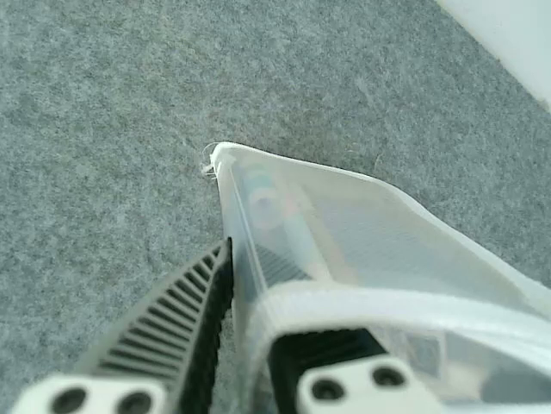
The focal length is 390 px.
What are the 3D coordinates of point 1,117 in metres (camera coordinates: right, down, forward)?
(-0.160, -0.055, 0.228)

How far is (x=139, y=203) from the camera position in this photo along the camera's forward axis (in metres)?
0.25

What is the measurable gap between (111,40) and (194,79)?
0.06m

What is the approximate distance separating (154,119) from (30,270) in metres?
0.12

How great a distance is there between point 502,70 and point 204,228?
0.31 meters

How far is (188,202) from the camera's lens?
25.6cm

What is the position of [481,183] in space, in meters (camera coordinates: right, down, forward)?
(0.179, -0.024, 0.338)

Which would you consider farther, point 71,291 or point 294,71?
point 294,71

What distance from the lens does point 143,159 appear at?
250 mm

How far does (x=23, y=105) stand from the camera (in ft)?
0.76

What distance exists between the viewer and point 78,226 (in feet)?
0.77

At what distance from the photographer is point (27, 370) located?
219 mm

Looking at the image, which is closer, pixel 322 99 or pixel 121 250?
pixel 121 250

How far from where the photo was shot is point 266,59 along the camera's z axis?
28.5cm

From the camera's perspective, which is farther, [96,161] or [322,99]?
[322,99]

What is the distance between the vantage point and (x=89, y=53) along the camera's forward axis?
0.25 m

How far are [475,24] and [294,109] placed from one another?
7.60 inches
